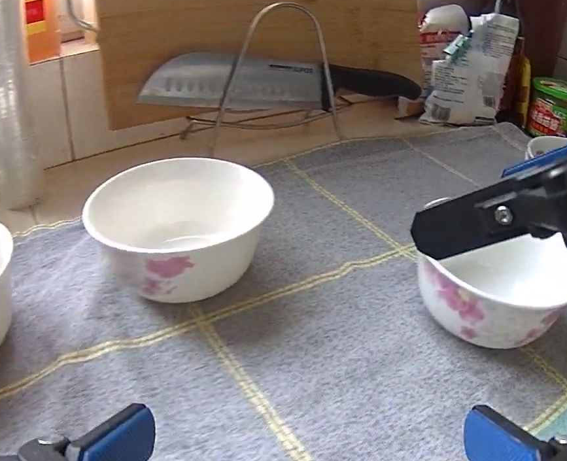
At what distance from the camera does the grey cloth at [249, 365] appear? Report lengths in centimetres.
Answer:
25.2
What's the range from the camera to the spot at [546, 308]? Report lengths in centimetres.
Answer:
22.0
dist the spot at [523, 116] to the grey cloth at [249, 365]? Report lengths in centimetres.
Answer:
54.6
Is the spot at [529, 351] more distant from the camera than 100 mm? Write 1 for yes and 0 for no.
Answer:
1
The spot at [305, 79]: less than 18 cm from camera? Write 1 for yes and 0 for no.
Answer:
0
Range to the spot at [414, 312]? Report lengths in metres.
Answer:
0.293
